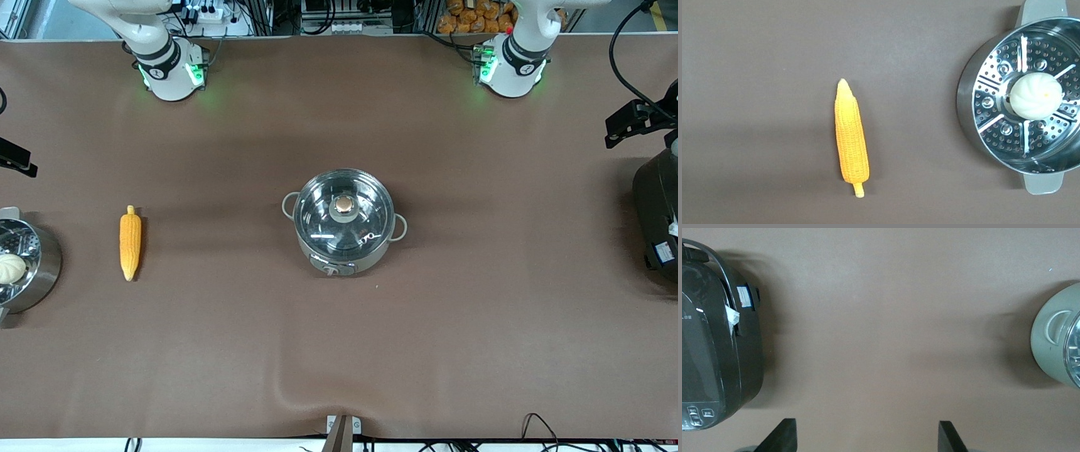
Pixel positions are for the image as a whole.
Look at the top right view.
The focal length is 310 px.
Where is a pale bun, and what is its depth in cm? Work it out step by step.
Pixel: (1037, 95)
Edge pixels: (1019, 79), (1053, 113)
Size in the image = sqrt((1053 - 1019)^2 + (113 - 79)^2) = 48 px
Actual size: about 7.8 cm
Distance from the camera = focal length * actual size / size in the image = 310 * 7.8 / 48 = 50.4 cm
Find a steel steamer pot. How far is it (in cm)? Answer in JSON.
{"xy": [973, 101], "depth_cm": 47.4}
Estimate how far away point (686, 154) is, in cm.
58.3
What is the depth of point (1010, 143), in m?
0.56
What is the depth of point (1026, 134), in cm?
55.0
